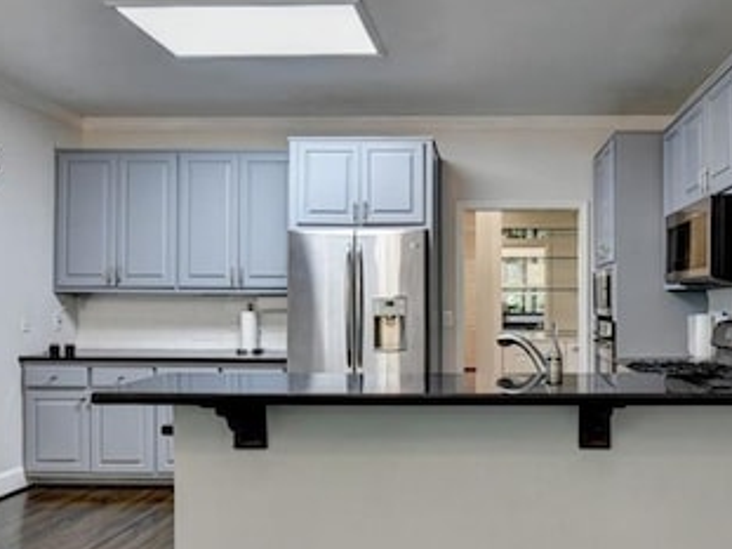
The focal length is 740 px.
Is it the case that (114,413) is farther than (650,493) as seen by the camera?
Yes

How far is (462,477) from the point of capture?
205 centimetres

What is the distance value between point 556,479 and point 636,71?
301 cm

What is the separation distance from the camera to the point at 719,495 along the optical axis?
193cm

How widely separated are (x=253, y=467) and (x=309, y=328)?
2.62 metres

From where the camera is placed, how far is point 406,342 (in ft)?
15.2

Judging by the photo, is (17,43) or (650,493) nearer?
(650,493)

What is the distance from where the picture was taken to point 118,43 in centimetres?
416

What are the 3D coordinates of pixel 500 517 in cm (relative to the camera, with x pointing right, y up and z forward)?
(38, -68, 203)

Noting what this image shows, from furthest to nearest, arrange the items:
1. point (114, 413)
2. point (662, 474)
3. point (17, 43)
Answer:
point (114, 413) → point (17, 43) → point (662, 474)

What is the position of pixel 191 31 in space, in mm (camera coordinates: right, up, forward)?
(-697, 1001, 3227)

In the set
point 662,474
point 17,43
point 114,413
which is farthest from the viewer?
point 114,413

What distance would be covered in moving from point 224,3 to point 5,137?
292cm

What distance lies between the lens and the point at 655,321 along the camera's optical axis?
442 cm

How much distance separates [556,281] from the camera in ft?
24.2

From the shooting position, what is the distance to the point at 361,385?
82.8 inches

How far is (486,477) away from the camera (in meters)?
2.04

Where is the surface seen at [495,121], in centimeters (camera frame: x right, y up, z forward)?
(97, 112, 538)

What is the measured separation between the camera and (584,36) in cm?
366

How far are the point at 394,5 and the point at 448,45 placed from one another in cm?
56

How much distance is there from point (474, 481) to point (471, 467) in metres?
0.04

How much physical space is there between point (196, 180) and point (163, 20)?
241 centimetres

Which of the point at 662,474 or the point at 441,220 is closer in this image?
the point at 662,474
